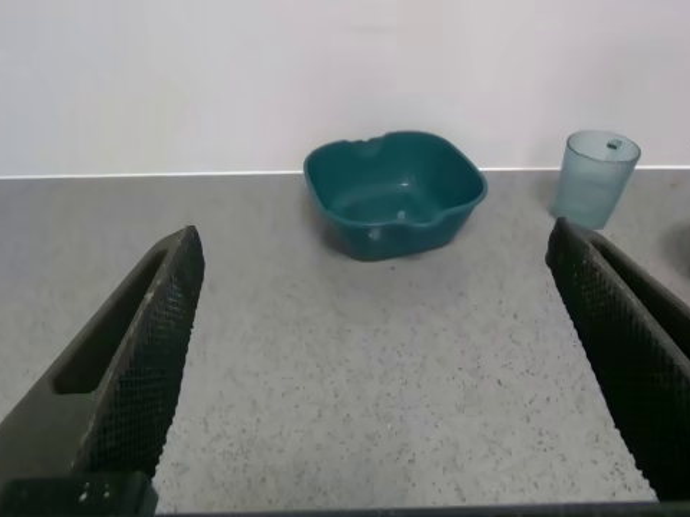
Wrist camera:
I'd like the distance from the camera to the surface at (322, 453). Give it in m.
roughly 0.400 metres
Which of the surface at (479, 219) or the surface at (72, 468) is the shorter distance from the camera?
the surface at (72, 468)
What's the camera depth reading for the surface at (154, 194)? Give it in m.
roughly 0.725 metres
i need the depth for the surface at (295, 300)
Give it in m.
roughly 0.538 metres
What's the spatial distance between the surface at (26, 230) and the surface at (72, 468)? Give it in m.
roughly 0.738 metres
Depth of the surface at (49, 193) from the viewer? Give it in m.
roughly 0.745 metres
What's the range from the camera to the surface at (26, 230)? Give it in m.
roughly 0.665 metres
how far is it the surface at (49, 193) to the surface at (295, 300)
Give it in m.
roughly 0.495 metres
